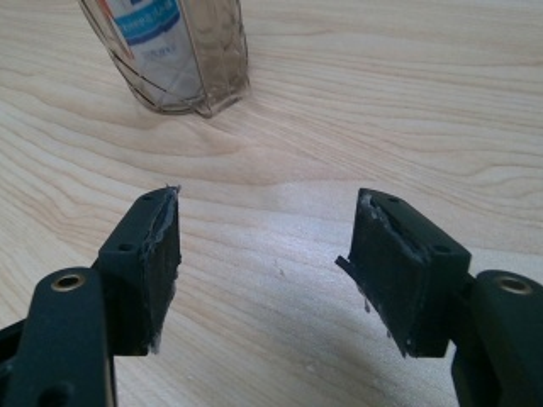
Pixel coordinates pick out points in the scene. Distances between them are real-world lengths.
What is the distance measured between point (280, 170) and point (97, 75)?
0.153 m

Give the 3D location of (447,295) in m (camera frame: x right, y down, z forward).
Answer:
(0.034, 0.018, 0.075)

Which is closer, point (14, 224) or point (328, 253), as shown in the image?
point (328, 253)

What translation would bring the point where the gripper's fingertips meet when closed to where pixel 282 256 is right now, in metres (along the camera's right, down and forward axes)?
(0.006, 0.014, 0.031)

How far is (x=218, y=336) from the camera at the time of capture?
13.0cm

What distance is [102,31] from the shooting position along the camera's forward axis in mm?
165

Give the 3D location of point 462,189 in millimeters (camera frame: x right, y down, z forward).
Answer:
(74, -6, 151)

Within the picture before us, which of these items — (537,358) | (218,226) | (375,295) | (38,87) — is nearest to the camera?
(537,358)

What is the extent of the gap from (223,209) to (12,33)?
280 mm

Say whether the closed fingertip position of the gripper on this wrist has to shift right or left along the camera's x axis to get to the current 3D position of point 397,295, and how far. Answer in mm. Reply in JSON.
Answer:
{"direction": "right", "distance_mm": 29}

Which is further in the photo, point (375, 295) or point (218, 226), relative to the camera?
point (218, 226)

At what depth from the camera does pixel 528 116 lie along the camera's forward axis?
167mm

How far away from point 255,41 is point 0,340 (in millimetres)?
212

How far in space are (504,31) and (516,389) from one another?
20.5cm

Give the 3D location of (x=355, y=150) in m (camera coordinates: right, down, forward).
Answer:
(0.037, -0.024, 0.169)

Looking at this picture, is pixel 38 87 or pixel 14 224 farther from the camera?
pixel 38 87

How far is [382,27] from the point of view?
0.217m

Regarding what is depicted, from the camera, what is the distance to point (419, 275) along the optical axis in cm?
7.5

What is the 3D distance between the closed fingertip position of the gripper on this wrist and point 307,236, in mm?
39

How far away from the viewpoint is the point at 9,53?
10.70 inches

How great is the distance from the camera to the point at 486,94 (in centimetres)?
17.8

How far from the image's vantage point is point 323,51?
212 millimetres

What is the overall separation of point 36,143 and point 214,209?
0.127m

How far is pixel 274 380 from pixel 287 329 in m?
0.017

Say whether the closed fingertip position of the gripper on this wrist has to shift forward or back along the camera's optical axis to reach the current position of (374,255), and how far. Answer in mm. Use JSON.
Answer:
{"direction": "back", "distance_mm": 20}

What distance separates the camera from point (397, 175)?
0.158m

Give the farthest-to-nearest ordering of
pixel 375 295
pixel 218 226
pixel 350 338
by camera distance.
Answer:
pixel 218 226 → pixel 350 338 → pixel 375 295
